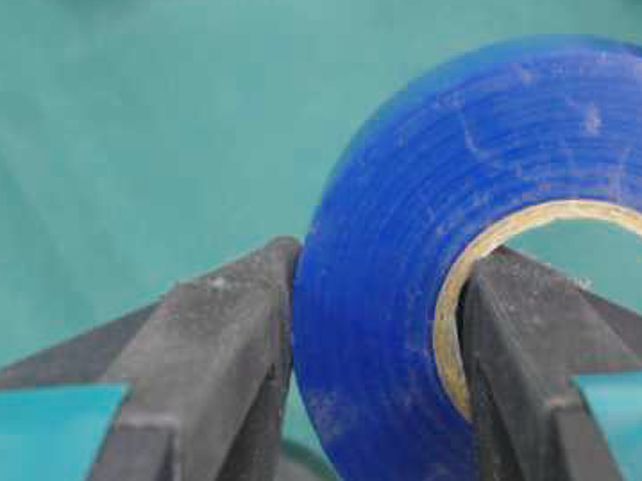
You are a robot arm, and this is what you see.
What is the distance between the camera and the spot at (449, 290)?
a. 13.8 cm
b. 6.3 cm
a
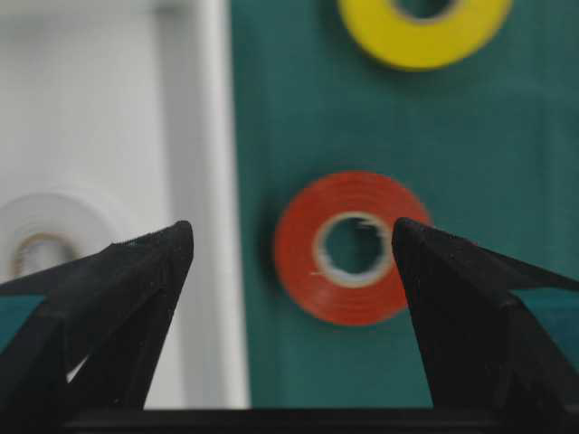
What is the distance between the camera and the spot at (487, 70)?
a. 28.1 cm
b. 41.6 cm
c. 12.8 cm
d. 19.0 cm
a
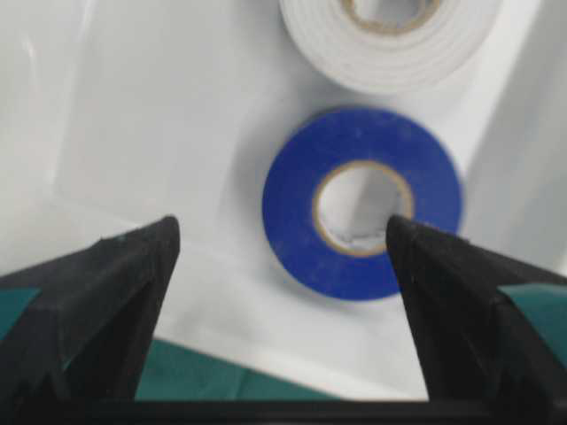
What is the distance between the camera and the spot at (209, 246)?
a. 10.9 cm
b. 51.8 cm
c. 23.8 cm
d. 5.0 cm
c
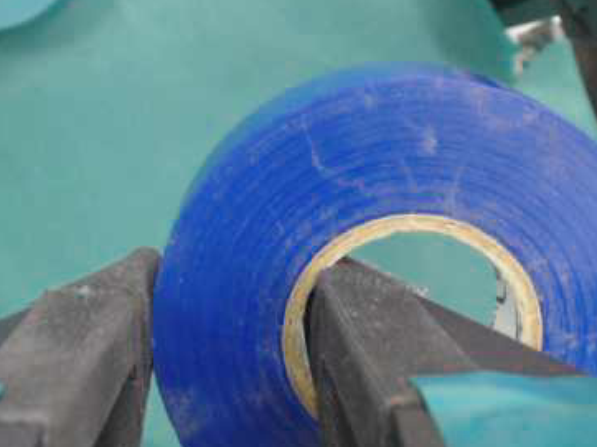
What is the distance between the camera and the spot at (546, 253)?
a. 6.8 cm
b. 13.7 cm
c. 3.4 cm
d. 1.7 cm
b
